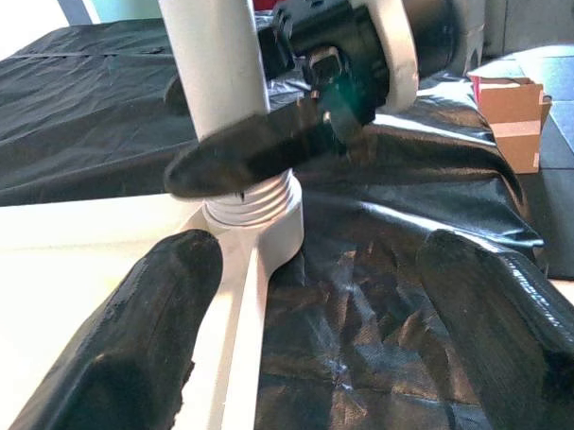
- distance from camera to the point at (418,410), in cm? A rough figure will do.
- 14 cm.
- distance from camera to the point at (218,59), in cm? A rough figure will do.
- 16 cm.
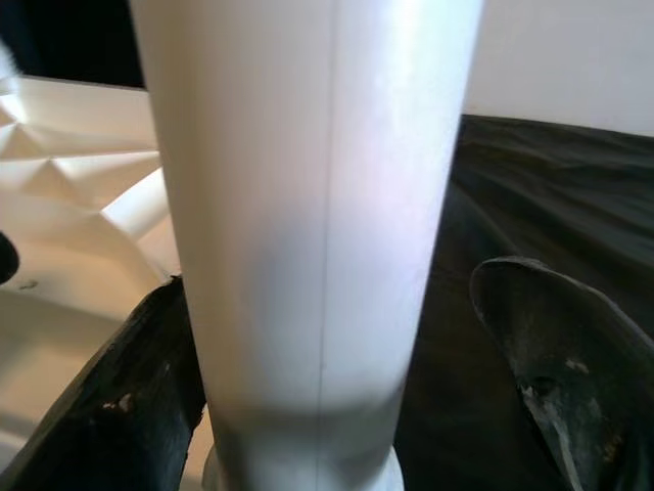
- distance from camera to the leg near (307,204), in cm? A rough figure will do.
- 5 cm.
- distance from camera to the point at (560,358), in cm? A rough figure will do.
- 7 cm.
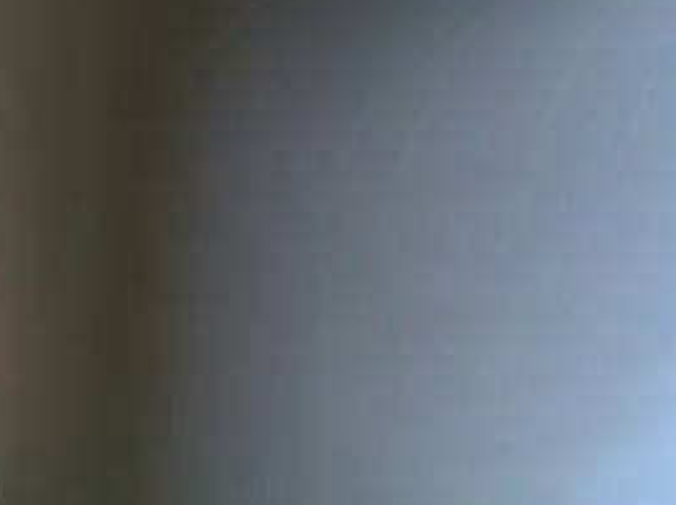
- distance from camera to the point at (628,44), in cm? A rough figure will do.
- 5 cm.
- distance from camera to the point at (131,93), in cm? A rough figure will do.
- 5 cm.
